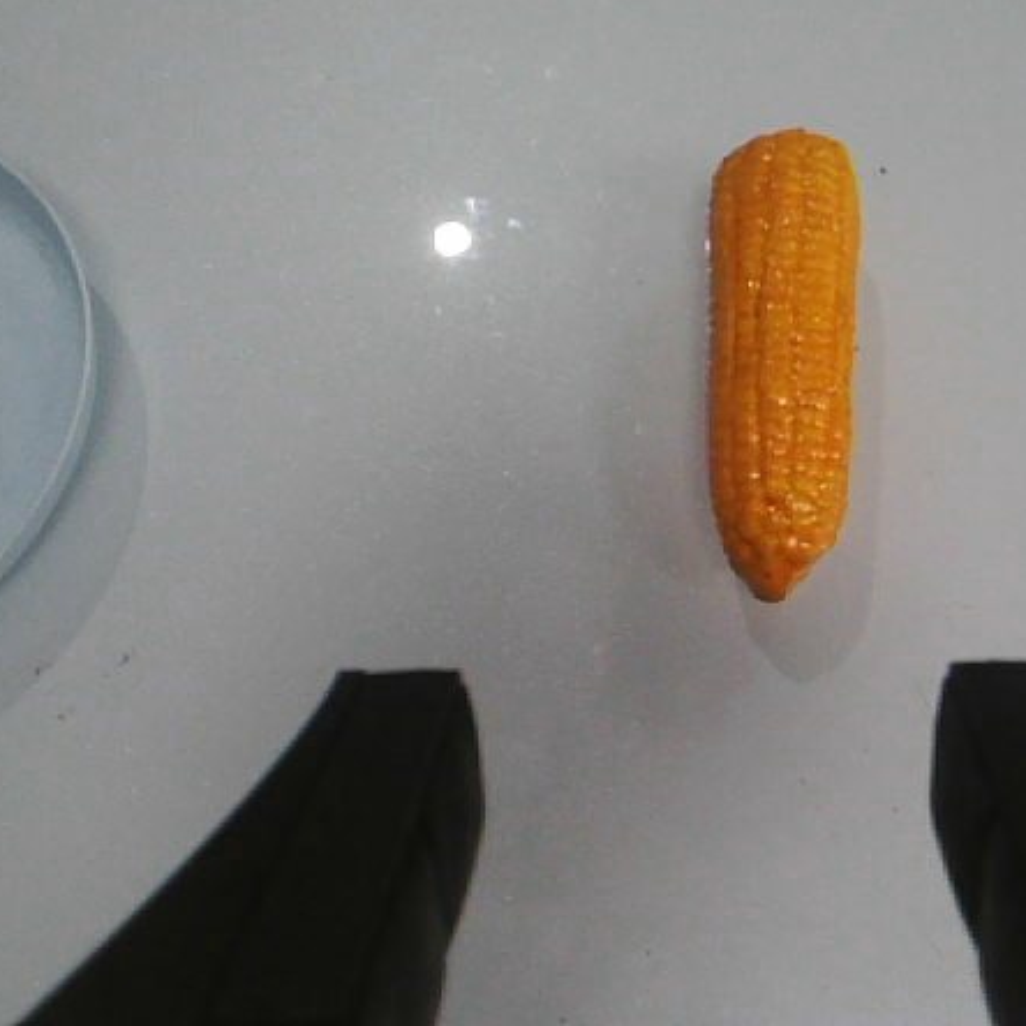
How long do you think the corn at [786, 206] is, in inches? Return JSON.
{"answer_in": 5.1}
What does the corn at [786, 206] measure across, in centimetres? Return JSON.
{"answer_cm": 3.7}
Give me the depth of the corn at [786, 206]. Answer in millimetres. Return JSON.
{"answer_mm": 310}
